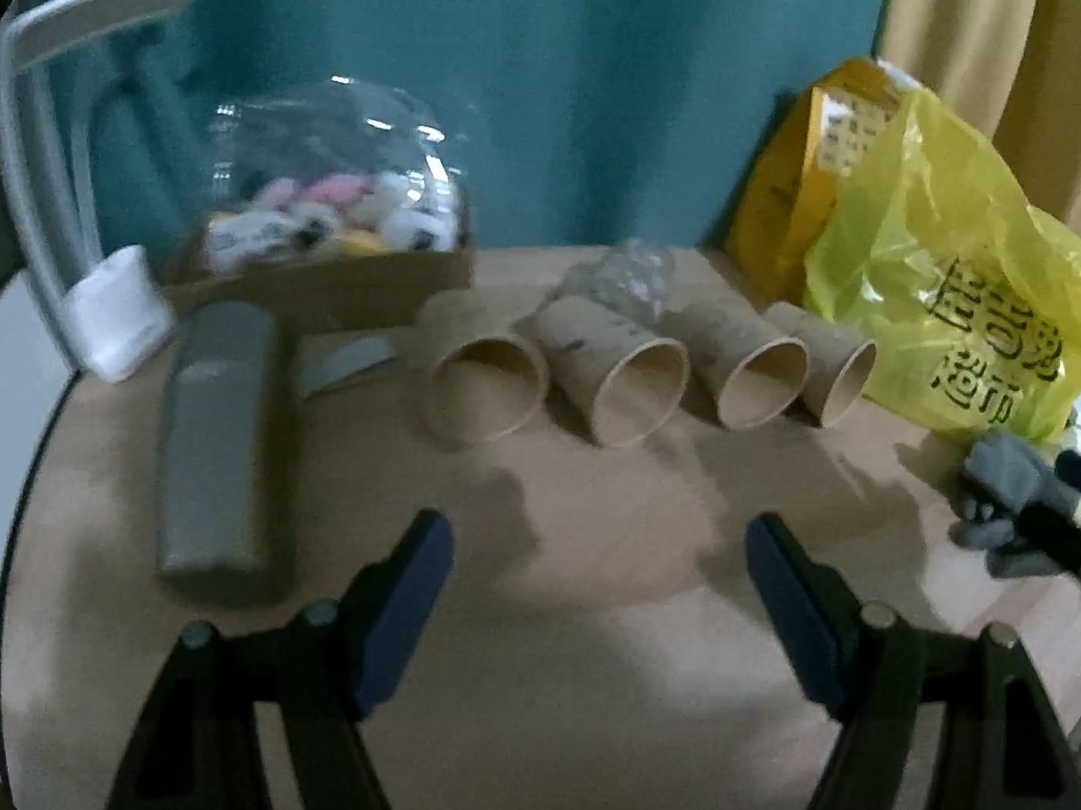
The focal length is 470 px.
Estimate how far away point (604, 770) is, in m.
0.158
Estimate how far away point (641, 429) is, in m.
0.298
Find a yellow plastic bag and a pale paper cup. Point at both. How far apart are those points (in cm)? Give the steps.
Yellow plastic bag: at (993, 315), depth ≈ 29.3 cm
Pale paper cup: at (625, 395), depth ≈ 31.5 cm
Offset across the image ≈ 32.6 cm
Depth offset = 31.5 - 29.3 = 2.2 cm
Distance = sqrt(offset across the image^2 + depth offset^2) = sqrt(32.6^2 + 2.2^2) = 32.7 cm
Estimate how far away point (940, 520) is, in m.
0.273
